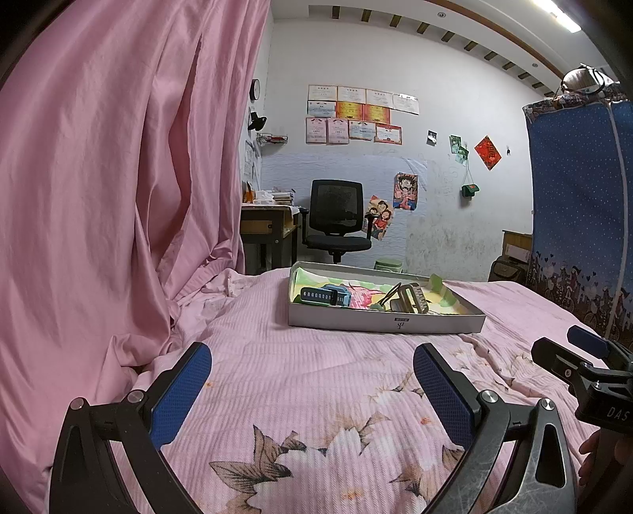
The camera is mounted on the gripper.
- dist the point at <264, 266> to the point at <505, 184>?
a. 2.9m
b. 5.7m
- a.
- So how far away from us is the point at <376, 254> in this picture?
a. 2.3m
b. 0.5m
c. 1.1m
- a.
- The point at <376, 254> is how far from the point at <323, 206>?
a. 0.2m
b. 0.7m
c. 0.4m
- b.
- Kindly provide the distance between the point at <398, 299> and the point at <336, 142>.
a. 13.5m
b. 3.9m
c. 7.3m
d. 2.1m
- d.
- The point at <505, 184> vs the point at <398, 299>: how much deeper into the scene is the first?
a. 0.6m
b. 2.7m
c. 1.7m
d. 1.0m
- c.
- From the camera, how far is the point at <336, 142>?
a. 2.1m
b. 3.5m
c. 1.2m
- a.
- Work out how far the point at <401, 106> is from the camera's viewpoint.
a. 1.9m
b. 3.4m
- a.
